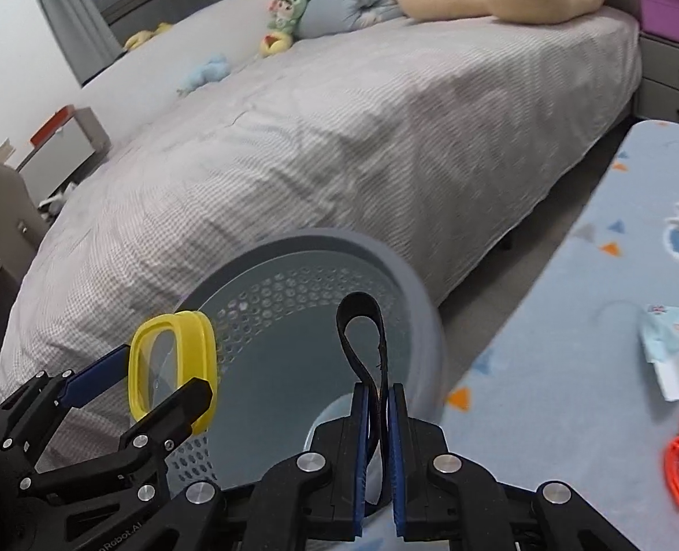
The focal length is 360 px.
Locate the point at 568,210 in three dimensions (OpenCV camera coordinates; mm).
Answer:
(619, -193, 817)

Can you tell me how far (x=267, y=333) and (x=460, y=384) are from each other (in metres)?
0.24

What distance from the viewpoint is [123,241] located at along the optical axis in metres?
0.39

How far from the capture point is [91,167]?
1174 millimetres

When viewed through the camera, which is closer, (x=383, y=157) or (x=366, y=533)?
(x=366, y=533)

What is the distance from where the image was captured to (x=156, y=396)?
0.623ft

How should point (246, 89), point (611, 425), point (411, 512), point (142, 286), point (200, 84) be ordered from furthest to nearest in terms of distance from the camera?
point (200, 84), point (246, 89), point (142, 286), point (611, 425), point (411, 512)

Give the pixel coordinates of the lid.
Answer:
(173, 363)

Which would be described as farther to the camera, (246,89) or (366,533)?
(246,89)

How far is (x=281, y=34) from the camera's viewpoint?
1.34 m

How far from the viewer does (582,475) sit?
133mm

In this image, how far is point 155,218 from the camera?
401mm

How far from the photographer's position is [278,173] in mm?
409

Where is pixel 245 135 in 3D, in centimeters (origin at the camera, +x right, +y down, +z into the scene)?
(-13.8, -20.3, 47.6)

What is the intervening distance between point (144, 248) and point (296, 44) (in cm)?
142.2

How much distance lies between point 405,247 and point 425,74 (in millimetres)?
270

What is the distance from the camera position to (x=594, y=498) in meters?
0.12

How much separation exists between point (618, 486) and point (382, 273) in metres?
0.22
